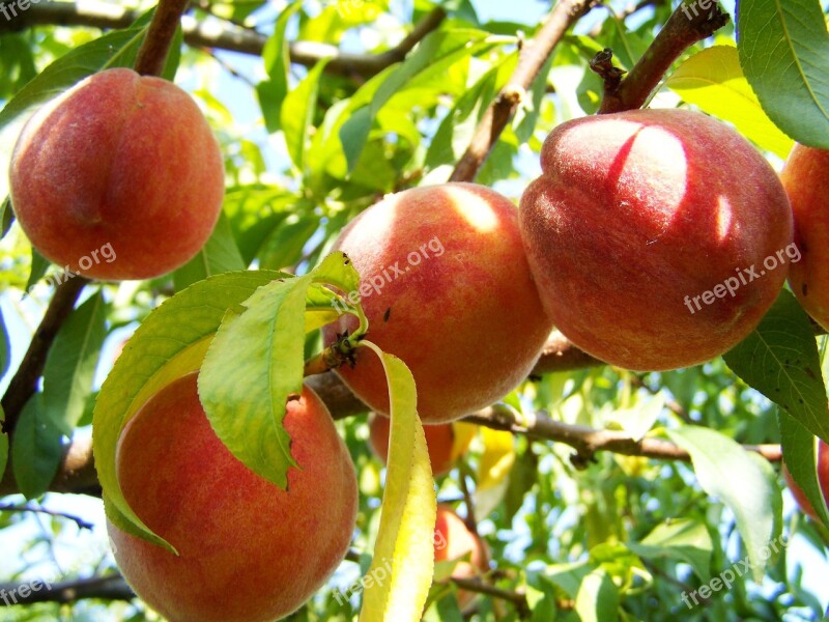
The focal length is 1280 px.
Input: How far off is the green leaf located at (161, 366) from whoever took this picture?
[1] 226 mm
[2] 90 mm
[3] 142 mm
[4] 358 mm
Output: 4
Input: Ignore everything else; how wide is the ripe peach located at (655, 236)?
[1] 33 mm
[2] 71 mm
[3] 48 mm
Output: 2
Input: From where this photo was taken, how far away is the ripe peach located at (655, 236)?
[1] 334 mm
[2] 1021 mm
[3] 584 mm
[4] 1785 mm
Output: 1
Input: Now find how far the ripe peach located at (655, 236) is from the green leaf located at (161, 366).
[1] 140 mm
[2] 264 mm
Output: 1
